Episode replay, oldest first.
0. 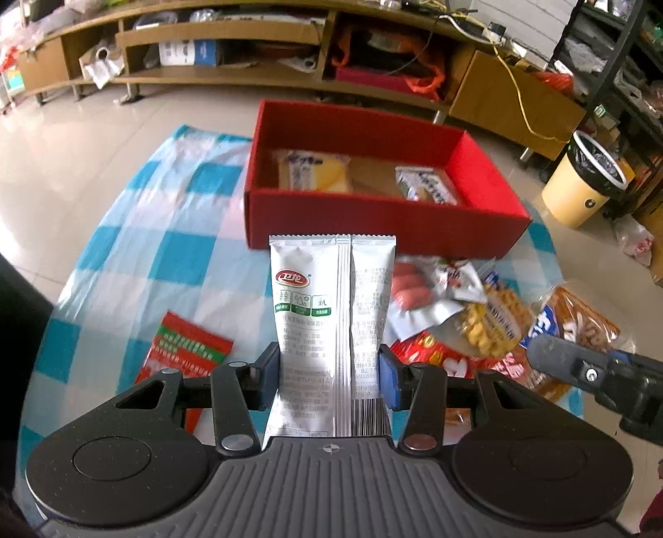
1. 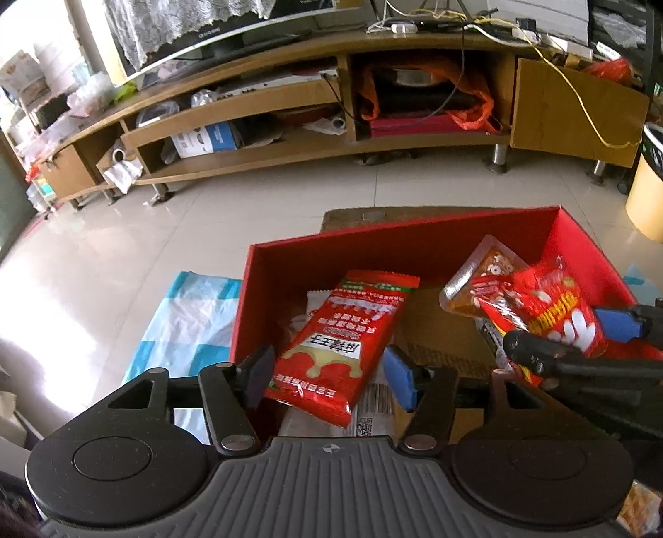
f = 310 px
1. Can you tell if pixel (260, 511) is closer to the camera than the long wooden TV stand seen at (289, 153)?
yep
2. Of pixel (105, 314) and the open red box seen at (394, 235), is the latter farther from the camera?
nope
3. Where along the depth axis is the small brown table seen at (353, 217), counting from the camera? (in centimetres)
37.2 centimeters
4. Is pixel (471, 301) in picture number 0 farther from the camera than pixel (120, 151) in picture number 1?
nope
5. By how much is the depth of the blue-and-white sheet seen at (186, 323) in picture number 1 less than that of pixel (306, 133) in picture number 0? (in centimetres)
7.5 centimeters
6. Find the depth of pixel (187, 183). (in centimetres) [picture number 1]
101.4 centimeters
